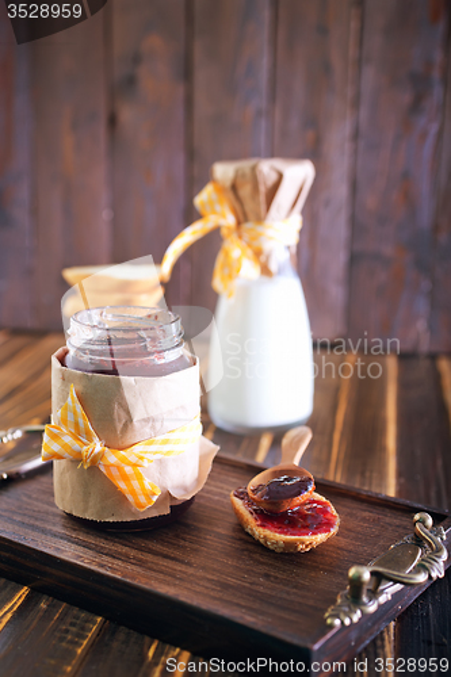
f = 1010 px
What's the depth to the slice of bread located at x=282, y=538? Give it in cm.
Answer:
52.1 cm
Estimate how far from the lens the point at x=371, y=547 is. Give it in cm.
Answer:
53.5 cm
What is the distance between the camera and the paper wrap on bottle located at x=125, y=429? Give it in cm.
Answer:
53.0 cm
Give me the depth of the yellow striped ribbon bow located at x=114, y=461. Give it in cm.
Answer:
52.3 cm
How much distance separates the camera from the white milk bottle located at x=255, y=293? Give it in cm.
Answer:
74.1 cm
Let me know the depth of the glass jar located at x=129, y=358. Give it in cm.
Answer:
53.2 cm
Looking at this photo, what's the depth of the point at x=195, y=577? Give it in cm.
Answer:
50.4 cm
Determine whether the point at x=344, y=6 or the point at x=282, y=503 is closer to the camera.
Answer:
the point at x=282, y=503
